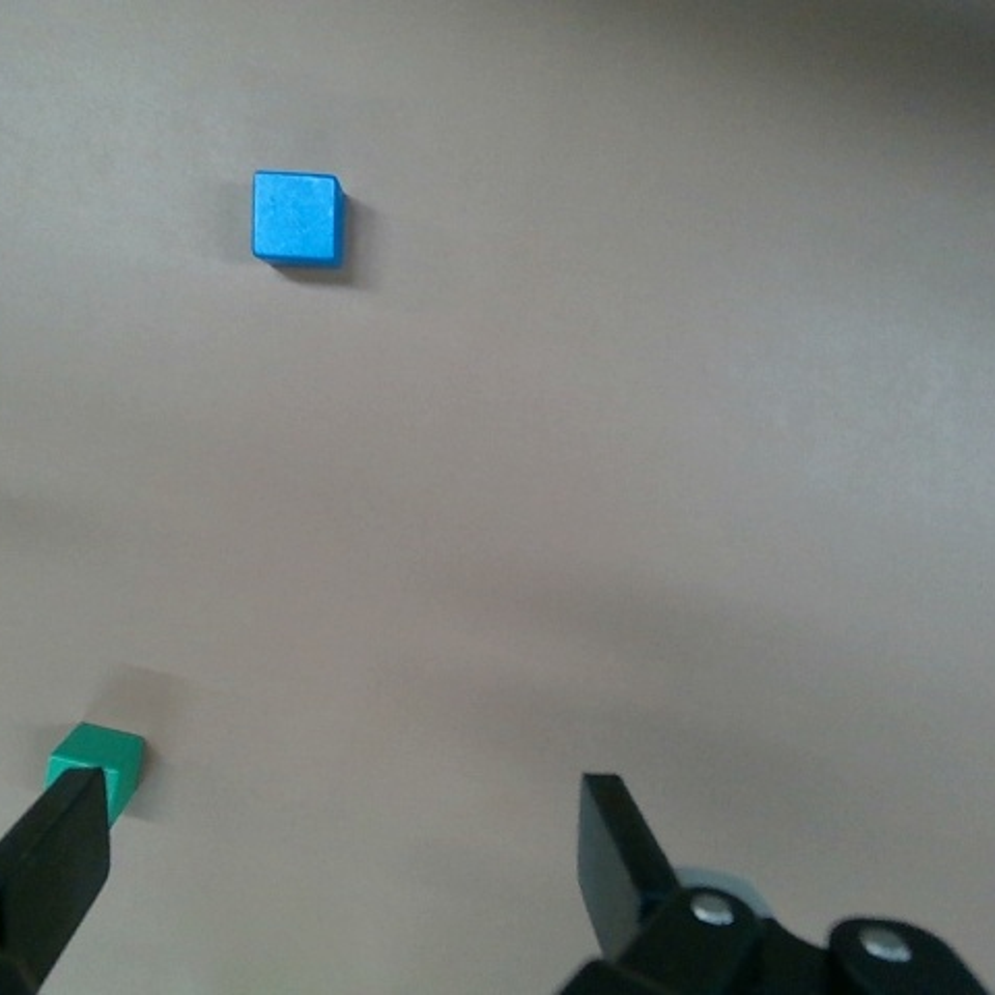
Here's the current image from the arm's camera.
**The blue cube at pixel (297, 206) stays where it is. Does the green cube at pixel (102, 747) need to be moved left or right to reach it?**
right

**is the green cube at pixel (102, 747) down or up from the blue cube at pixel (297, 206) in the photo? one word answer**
down

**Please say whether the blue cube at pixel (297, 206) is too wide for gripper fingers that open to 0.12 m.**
no

